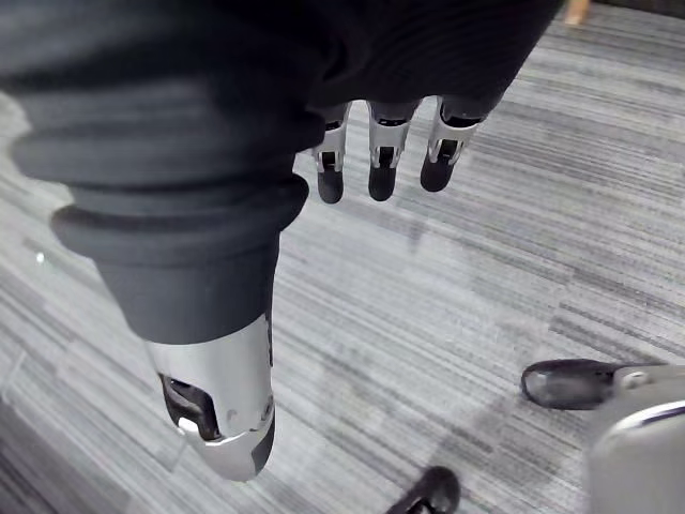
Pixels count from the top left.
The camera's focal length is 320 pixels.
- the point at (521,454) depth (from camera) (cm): 49
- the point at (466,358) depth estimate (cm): 53
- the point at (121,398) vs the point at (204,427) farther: point at (121,398)
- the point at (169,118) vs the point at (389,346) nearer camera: point at (169,118)
